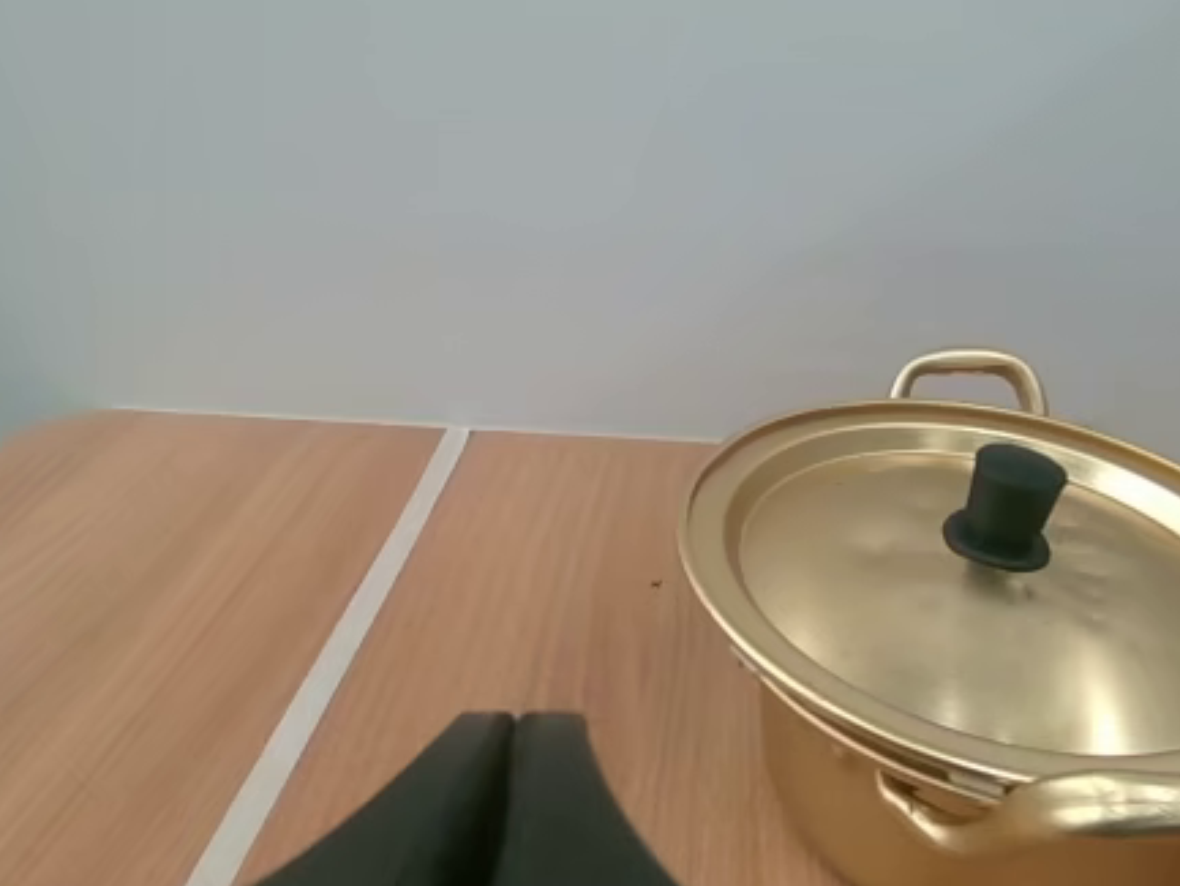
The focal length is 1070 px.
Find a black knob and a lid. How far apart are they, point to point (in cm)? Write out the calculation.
Black knob: pixel (1015, 483), depth ≈ 26.0 cm
Lid: pixel (1053, 603), depth ≈ 25.8 cm
Gap in the image plane ≈ 3.1 cm
Depth gap = 26.0 − 25.8 = 0.2 cm
Distance = √(gap in the image plane² + depth gap²) = √(3.1² + 0.2²) = 3.1 cm
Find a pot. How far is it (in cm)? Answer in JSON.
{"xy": [1069, 693], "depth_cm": 23.6}
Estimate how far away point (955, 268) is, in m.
0.45
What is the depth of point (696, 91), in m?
0.42
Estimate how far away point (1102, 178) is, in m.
0.42
